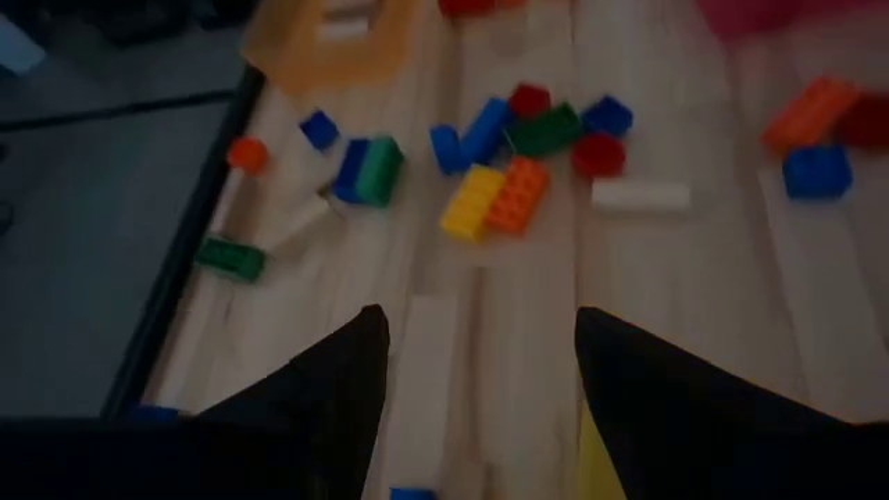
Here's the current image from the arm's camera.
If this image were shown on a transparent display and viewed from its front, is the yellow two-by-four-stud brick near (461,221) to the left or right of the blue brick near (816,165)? left
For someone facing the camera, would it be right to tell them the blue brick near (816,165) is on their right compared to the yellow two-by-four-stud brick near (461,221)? no
